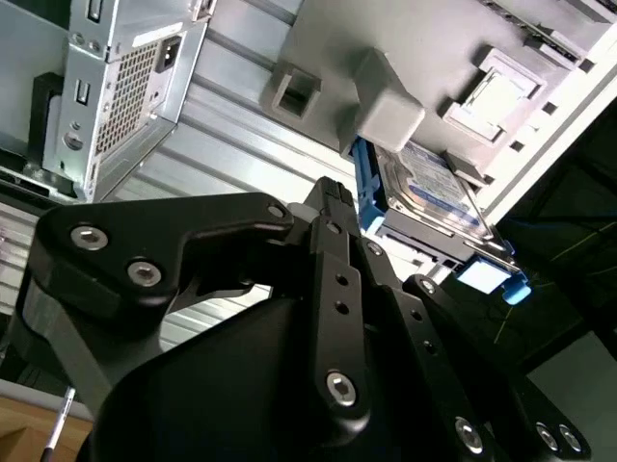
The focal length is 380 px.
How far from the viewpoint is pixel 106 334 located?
0.069 meters

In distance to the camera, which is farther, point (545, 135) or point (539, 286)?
point (539, 286)

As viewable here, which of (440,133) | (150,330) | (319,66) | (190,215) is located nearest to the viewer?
(150,330)

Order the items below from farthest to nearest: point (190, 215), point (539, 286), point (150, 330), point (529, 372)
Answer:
point (529, 372) → point (539, 286) → point (190, 215) → point (150, 330)

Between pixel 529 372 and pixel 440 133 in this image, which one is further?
pixel 529 372

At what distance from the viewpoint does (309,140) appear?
361 millimetres

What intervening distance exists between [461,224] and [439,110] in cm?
13.3

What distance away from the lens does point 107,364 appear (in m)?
0.065

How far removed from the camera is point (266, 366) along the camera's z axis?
0.072 metres

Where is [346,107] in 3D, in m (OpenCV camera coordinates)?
(0.035, -0.108, 0.336)

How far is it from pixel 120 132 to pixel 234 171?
0.450 feet

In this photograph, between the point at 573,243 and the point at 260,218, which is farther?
the point at 573,243

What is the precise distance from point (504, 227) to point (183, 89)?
1294 millimetres

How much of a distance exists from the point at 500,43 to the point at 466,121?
0.063 metres

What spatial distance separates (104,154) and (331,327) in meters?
0.226

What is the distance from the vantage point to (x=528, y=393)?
9.0 cm

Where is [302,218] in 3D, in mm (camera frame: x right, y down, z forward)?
(-2, -4, 133)

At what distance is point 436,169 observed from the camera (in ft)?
1.014

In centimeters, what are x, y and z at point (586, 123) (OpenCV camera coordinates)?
(25.1, -9.5, 33.9)

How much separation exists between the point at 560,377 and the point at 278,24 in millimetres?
1864

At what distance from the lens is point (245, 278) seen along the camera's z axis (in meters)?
0.108

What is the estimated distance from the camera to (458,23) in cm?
29.3

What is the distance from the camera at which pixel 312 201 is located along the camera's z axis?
0.518 ft
